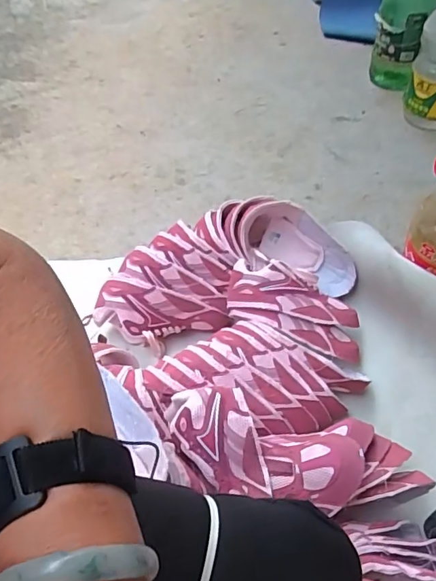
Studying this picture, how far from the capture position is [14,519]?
19.2cm

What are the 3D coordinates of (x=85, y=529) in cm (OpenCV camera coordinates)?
(-5.3, 9.7, 18.9)

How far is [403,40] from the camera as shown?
149.4 centimetres

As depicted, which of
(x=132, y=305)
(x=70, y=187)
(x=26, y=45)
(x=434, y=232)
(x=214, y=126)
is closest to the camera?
(x=434, y=232)

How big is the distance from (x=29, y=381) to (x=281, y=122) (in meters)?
1.403

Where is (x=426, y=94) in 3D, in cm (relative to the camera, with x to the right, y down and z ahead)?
(57.3, -52.1, 138.6)

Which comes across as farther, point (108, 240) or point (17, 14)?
point (17, 14)

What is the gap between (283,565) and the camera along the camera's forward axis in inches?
13.75

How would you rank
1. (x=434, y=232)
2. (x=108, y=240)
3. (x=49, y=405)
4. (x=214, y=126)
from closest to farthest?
(x=49, y=405) < (x=434, y=232) < (x=108, y=240) < (x=214, y=126)

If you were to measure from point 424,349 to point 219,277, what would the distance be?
414mm

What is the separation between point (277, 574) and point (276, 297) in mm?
556

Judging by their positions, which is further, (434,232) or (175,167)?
(175,167)

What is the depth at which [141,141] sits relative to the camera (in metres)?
1.471

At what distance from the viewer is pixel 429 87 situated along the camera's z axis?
4.513 feet

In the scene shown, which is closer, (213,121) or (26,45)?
(213,121)

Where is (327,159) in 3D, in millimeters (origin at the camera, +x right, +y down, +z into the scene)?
(303, -343, 1375)

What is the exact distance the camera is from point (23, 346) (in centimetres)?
24.1

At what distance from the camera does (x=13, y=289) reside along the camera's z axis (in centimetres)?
25.5

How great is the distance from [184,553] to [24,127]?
1.426 metres

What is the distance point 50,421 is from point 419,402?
80.0 cm

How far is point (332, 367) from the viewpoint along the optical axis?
80.8cm

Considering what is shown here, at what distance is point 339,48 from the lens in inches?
69.22

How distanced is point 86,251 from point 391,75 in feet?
3.578
